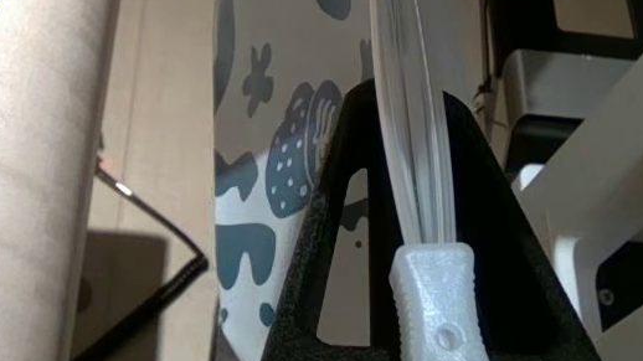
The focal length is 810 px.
<question>Compared with the spot at pixel <184, 6>, is the spot at pixel <9, 168> closer to the camera? Answer yes or no.</question>
<answer>yes</answer>
<question>How far back from the lens is the spot at pixel <157, 101> in centimetres?</question>
<answer>116.4</answer>
<question>Distance of the spot at pixel <50, 56> relative to the spot at pixel <596, 22> in centimetres?</question>
<answer>42.2</answer>
<question>What is the Euclidean distance between the spot at pixel <184, 6> and the spot at pixel <193, 266> in centimetres?</question>
<answer>44.0</answer>
<question>Can you tell how far the spot at pixel <193, 266> is from the camera in centimetres?</question>
<answer>103.6</answer>
<question>Let me know whether the spot at pixel <596, 22> is farther from the camera than 39 cm. Answer yes or no.</question>
<answer>yes</answer>
<question>How far is the spot at pixel <92, 45> away from the spot at pixel <9, 168> in centimetres?</question>
<answer>6.3</answer>
<question>Find the depth of the spot at pixel <50, 56>. Measure in centimetres.</question>
<answer>26.2</answer>
